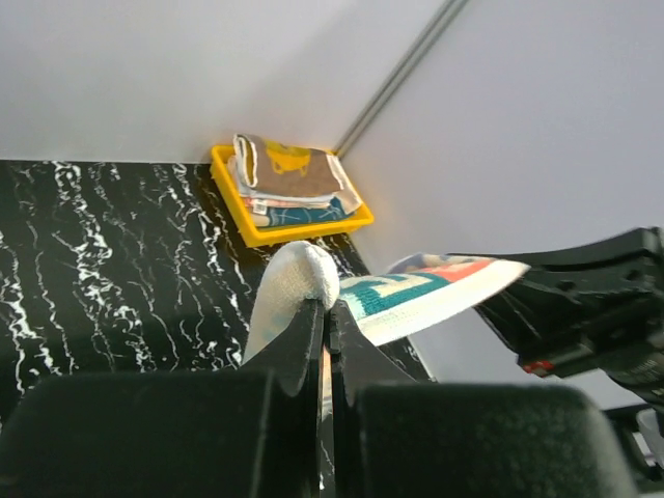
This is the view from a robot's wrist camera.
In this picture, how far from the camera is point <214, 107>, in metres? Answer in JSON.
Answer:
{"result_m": 0.796}
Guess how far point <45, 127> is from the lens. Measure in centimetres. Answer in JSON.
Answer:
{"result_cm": 66.0}
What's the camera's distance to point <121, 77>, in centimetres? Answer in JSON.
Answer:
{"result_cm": 64.9}
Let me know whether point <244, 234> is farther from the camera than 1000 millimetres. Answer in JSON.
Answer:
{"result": false}
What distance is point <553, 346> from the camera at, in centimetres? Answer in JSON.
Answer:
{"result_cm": 25.6}
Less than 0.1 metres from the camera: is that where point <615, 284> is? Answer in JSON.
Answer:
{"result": false}
